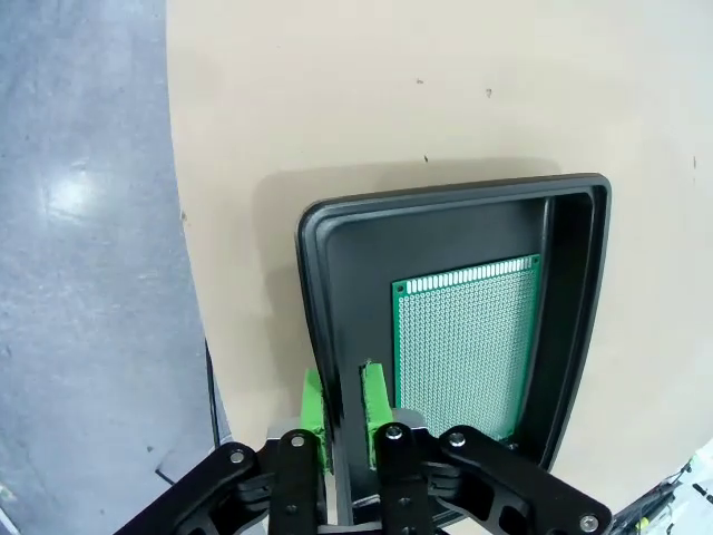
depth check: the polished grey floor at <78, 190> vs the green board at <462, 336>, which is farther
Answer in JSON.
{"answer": "polished grey floor"}
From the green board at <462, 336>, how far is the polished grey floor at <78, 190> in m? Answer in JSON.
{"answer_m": 0.951}
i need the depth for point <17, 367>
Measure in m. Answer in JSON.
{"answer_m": 0.874}
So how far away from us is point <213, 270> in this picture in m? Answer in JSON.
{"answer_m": 0.152}
